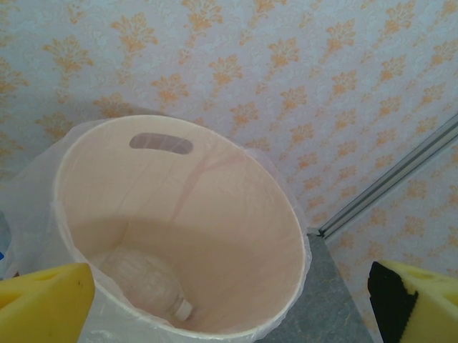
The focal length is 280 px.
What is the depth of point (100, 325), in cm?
18.6
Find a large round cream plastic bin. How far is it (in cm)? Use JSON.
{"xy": [156, 185], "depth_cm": 43.2}
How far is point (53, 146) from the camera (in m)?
0.248
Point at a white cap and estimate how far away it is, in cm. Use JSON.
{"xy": [182, 314], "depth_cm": 46.2}
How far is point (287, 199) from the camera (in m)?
0.358
